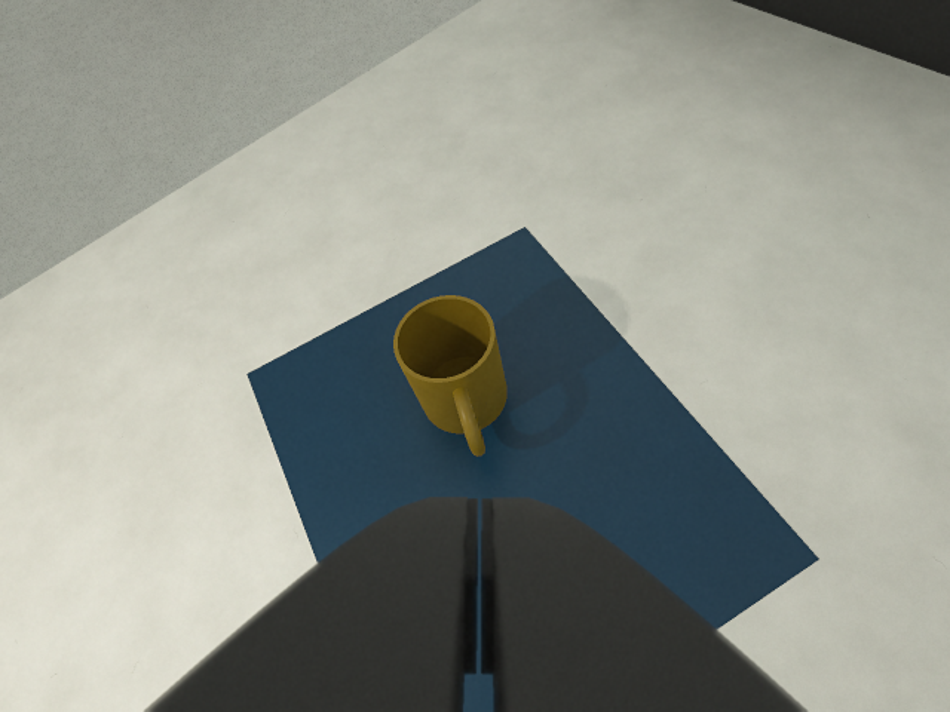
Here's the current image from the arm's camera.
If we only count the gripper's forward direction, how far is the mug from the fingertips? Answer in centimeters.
The along-axis distance from the fingertips to the mug works out to 34.6 centimeters.
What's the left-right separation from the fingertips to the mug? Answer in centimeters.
The left/right gap between the gripper fingers and the mug measures 2.4 centimeters left.
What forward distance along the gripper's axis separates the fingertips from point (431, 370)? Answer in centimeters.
The gripper's remaining advance to be level with point (431, 370) is 34.5 centimeters.
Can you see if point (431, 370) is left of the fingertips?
Yes
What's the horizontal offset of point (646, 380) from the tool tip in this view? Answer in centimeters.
Taken left-right from the claw, point (646, 380) is located 12.9 centimeters right.
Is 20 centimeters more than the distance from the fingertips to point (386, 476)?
No
